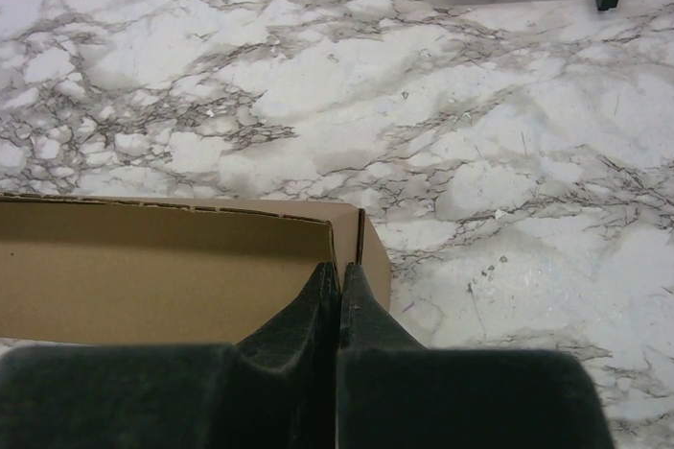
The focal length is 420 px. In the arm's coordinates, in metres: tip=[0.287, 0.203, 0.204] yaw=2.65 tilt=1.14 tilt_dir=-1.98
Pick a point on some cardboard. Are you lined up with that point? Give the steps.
Cardboard: pixel (79, 269)
Where the gripper would land if lowered vertically: (392, 305)
Error right in the picture: about -0.121 m
Error up in the picture: about 0.006 m
Picture right, in the arm's axes = (cos(yaw), sin(yaw)) = (cos(2.65), sin(2.65)) = (-0.882, 0.472)
Picture up, in the arm's axes = (-sin(yaw), cos(yaw)) = (-0.472, -0.882)
Move = error right * picture right + error up * picture up = -0.121 * (-0.882, 0.472) + 0.006 * (-0.472, -0.882) = (0.104, -0.062) m
Target = tip + move = (0.287, 0.203) + (0.104, -0.062) = (0.391, 0.141) m
Length of the move = sqrt(0.104^2 + (-0.062)^2) = 0.121 m
Lined up (within 0.02 m)? 0.121 >= 0.02, so no
